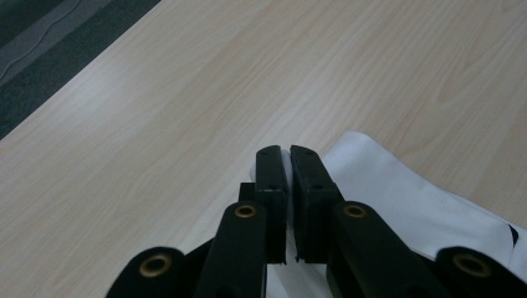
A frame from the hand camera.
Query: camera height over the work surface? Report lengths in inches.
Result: 9.8
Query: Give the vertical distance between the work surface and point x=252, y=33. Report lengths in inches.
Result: 0.0
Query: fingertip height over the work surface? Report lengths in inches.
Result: 5.6
